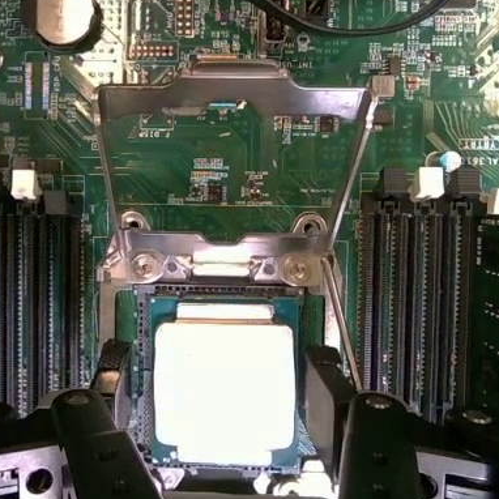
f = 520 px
would the cpu be more than 0.9 inches across
True or false?
true
From this vantage point, how far off is the cpu? In inches, please. Number only.
6.1
